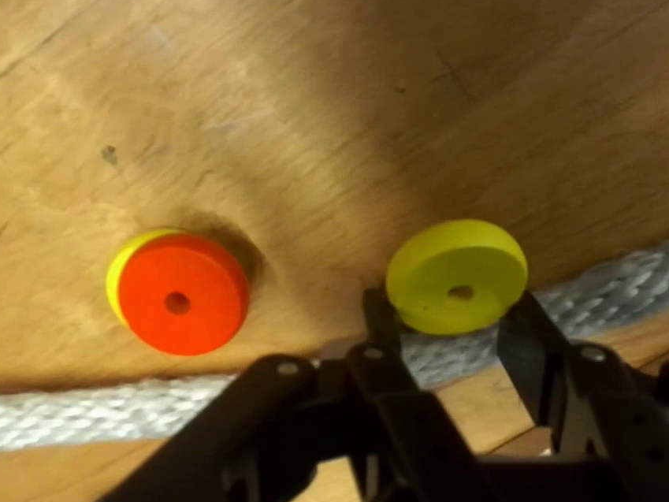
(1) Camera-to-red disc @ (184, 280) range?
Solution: 0.16m
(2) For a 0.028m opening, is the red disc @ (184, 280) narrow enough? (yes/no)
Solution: no
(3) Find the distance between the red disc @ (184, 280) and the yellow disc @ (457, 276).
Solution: 0.07m
